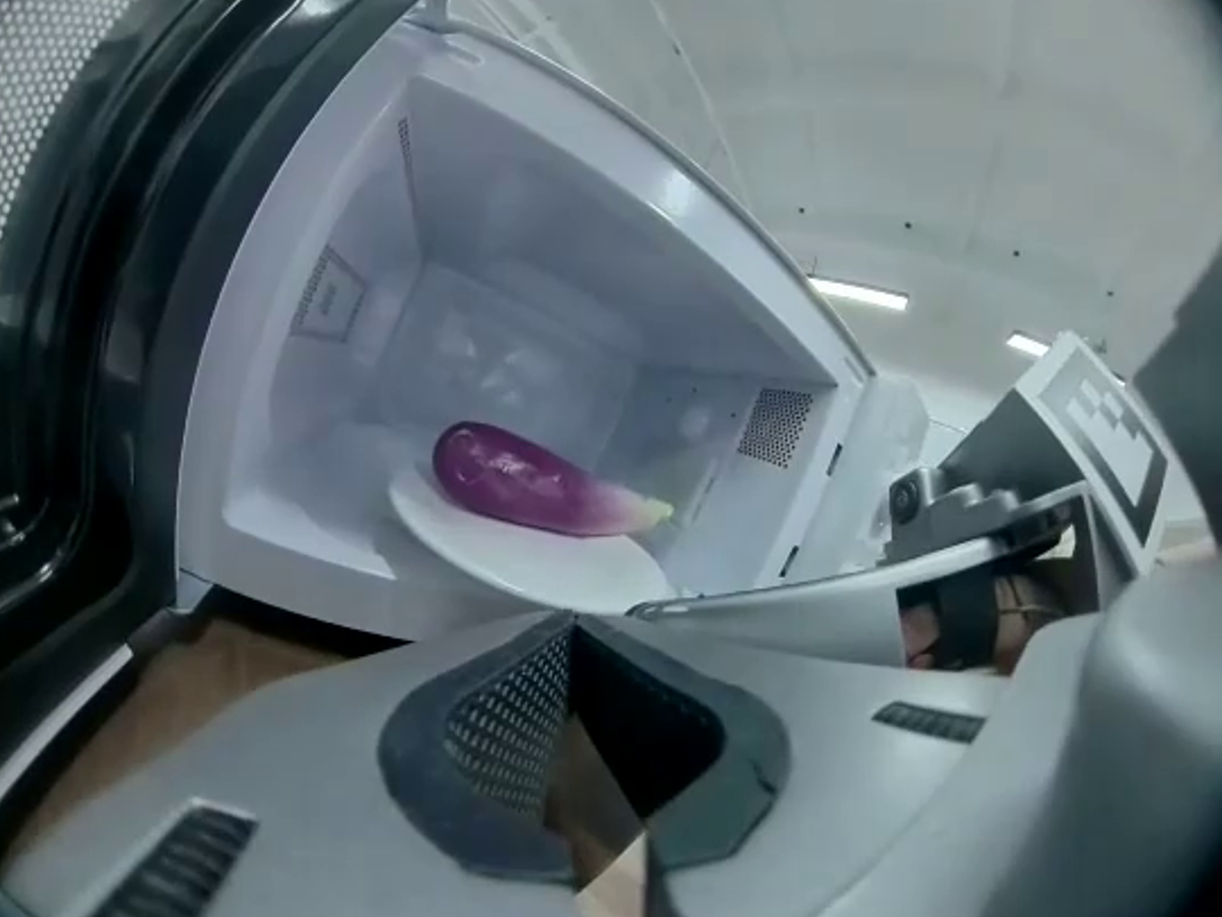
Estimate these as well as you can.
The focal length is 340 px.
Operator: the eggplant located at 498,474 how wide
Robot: 3.9 centimetres
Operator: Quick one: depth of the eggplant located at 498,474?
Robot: 16.2 centimetres
